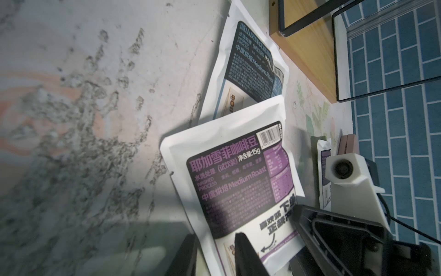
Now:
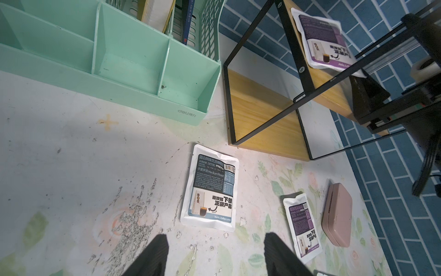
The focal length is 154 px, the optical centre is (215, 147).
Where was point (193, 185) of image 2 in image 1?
[226, 77]
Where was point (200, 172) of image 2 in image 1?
[239, 55]
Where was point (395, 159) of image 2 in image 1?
[398, 118]
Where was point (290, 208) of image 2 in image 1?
[322, 152]
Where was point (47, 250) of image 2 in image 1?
out of view
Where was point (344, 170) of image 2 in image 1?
[348, 123]
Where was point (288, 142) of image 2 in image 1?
[325, 70]
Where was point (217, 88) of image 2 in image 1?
out of view
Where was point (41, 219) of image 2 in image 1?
out of view
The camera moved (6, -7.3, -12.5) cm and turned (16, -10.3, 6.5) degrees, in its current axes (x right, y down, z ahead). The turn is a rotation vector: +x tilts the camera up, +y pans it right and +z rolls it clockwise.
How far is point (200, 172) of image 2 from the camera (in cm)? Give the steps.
In image 1: (239, 55)
Lens distortion: small, but non-square pixels can throw off triangulation
Depth: about 25.5 cm
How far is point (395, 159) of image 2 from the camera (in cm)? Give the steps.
In image 1: (398, 118)
Lens distortion: small
Without the rotation = (398, 118) rotated by (-16, 10.3, -6.5) degrees = (470, 132)
Parallax in x = 470 - 395 = 75 px
Pixels from centre = 470 - 215 = 255 px
Depth = (focal length * move right - pixels from centre * move ahead) / parallax = (154 * 6 - 255 * (-12.5)) / 75 = (924 - (-3187.5)) / 75 = 4111.5 / 75 = 54.8 cm
